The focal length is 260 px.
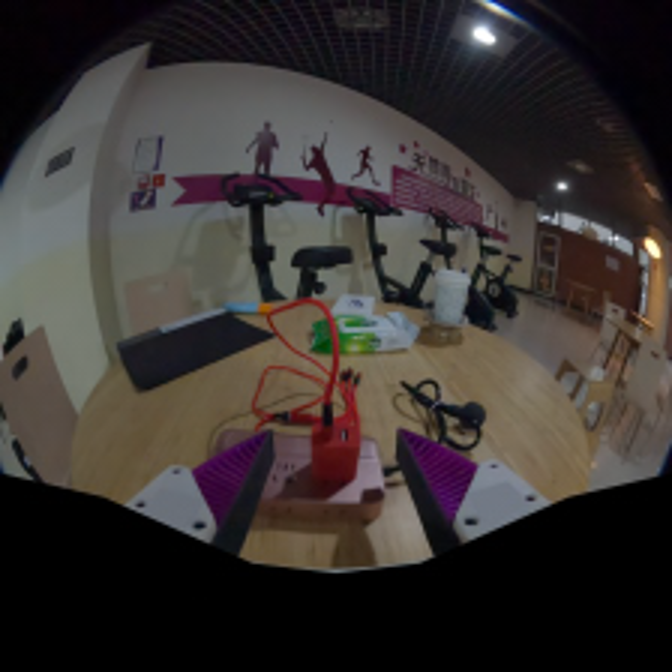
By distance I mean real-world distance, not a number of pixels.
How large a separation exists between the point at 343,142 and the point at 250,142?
3.060ft

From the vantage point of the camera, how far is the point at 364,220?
248.7 cm

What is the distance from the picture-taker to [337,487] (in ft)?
0.629

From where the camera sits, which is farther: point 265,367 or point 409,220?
point 409,220

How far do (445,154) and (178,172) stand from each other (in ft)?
11.536

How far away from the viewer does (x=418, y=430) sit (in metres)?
0.303

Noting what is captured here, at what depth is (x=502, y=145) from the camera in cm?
241.5

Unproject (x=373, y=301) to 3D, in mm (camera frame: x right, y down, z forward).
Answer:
(110, -99, 769)

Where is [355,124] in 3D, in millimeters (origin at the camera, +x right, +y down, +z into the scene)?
(192, -2116, 1989)

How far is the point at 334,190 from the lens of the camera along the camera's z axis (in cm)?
216.6

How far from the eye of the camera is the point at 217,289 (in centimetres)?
186.5

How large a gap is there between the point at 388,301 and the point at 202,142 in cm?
199.6

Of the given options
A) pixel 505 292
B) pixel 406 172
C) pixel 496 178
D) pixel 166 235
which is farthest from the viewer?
pixel 496 178

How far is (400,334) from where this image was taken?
50.3 cm

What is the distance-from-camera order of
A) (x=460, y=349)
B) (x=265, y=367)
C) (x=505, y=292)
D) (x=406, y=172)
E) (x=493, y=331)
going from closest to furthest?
(x=265, y=367) → (x=460, y=349) → (x=406, y=172) → (x=493, y=331) → (x=505, y=292)

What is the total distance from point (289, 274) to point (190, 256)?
0.868 metres

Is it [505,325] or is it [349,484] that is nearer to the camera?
[349,484]

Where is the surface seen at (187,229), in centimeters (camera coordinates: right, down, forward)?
(-106.9, -75.8, 155.2)

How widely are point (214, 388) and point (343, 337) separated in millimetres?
250

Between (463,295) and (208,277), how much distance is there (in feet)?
5.903

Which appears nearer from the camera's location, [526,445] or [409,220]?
[526,445]

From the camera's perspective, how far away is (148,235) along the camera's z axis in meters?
1.374

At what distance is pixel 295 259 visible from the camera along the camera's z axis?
1.094 m
